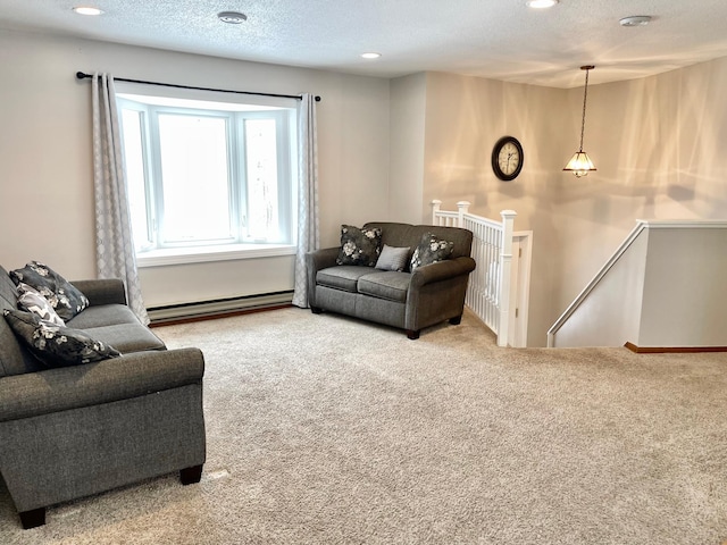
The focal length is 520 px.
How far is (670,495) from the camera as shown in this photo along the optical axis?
7.54 ft

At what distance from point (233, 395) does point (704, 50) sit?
4.69 m

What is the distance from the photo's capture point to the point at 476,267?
195 inches

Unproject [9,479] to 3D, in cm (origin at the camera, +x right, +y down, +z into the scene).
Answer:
(-132, 77, 195)

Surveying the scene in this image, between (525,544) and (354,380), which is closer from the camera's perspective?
(525,544)

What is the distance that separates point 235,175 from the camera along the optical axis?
18.3 feet

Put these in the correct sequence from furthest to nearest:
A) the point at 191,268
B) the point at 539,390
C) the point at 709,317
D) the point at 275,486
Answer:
the point at 191,268 → the point at 709,317 → the point at 539,390 → the point at 275,486

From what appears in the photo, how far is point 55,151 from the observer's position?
13.8 feet

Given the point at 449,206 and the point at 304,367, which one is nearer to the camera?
the point at 304,367

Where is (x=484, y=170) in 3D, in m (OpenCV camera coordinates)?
(1.37, -1.15, 5.93)

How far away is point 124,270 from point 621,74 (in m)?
5.27

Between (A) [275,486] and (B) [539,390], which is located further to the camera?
(B) [539,390]

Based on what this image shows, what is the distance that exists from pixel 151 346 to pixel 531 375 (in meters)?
2.46

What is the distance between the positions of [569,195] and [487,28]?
3241 millimetres

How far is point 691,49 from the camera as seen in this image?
437 cm

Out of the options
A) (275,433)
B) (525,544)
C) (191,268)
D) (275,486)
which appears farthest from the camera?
(191,268)

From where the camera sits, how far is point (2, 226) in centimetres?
407

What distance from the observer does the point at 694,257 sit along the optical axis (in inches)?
159

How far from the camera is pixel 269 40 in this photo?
13.7ft

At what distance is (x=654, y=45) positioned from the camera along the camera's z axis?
425 centimetres

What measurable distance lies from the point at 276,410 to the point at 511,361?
5.94 ft

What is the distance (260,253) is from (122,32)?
7.52ft

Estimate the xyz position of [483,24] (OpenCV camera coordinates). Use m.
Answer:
(0.85, -1.75, 3.69)
